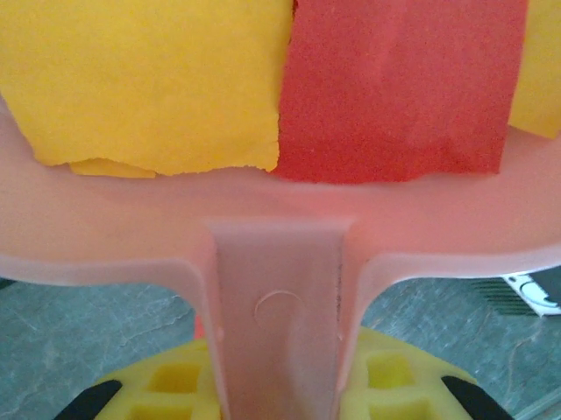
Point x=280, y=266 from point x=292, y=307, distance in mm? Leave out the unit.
9
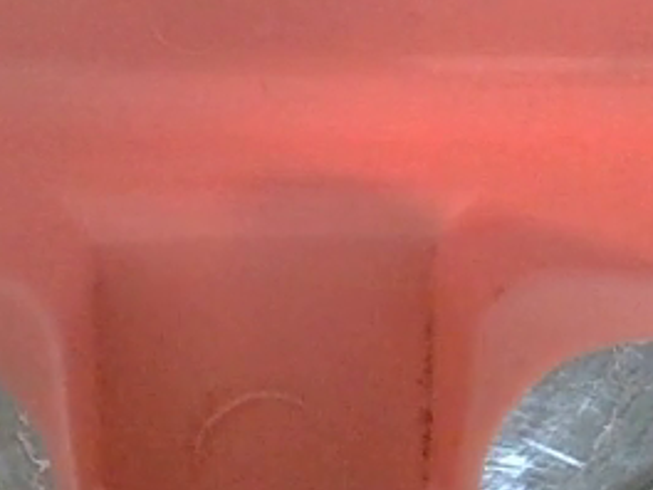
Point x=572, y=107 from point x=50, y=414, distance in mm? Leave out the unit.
45
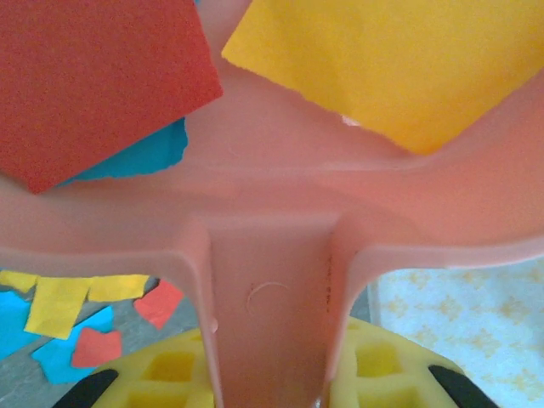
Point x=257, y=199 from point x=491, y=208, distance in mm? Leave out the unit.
46
